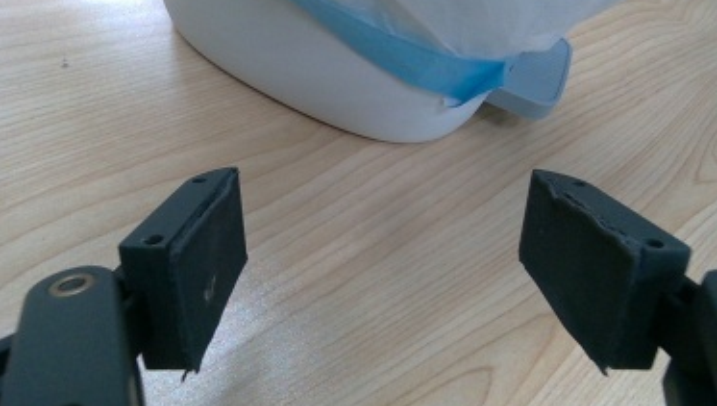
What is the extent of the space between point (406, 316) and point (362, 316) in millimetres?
17

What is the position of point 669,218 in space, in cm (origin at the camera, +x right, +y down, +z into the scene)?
(16.0, 0.8, 21.3)

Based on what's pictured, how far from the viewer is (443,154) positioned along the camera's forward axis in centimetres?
20.5

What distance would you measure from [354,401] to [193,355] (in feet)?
0.25

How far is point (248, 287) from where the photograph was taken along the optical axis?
0.15m

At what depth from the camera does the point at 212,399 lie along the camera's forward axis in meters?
0.13

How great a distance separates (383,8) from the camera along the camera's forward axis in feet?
0.44

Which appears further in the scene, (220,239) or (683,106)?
(683,106)

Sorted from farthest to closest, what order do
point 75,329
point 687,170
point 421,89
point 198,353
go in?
point 687,170 → point 421,89 → point 198,353 → point 75,329

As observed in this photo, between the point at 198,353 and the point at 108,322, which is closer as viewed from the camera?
the point at 108,322

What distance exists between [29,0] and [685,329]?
11.22 inches

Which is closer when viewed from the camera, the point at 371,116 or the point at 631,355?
the point at 631,355

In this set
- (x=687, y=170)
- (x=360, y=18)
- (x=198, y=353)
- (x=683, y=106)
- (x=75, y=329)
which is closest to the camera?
(x=75, y=329)

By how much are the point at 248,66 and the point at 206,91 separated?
2.5 centimetres

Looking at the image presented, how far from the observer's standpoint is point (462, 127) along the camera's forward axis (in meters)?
0.22

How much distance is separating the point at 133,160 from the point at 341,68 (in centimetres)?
9.2

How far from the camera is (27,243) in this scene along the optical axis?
14.3cm

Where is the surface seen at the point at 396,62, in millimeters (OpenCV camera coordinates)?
(14, -52, 153)

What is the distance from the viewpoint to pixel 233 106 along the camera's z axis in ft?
0.64

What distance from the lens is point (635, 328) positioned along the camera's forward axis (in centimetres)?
7.5

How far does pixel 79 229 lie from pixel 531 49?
171 millimetres

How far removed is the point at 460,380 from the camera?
0.482 ft

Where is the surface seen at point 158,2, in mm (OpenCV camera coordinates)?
(-109, -109, 225)
